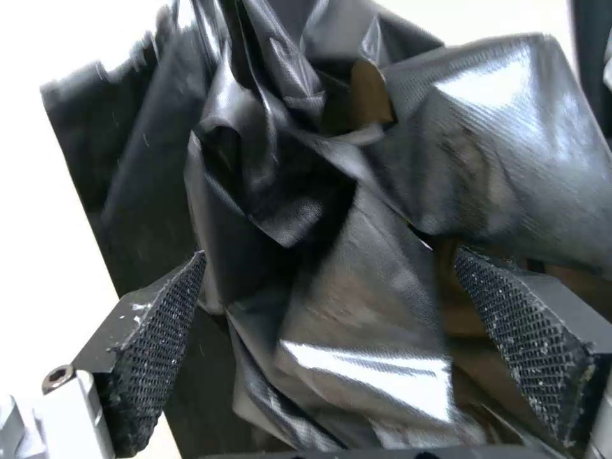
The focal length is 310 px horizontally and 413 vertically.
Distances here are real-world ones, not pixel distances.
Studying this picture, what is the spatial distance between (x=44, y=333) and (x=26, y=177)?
9.5 cm

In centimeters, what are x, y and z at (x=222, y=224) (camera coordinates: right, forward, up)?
(-3.8, 14.0, 0.3)

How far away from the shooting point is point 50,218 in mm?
249

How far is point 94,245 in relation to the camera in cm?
26.1

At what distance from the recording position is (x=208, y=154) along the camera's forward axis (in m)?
0.133

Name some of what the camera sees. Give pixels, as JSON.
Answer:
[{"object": "glossy trash bag", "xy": [357, 299]}]

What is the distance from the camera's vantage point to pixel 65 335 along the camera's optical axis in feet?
0.844

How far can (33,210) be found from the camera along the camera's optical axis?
9.59 inches

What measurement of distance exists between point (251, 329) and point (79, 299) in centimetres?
19.8

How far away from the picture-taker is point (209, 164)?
0.133 m

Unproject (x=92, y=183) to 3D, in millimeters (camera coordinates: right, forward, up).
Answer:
(-178, 256, 32)

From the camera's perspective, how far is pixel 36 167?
0.790 ft

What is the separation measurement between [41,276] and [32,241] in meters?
0.022

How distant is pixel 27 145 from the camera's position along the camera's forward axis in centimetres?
23.7

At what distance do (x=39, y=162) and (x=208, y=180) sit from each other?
0.201 m
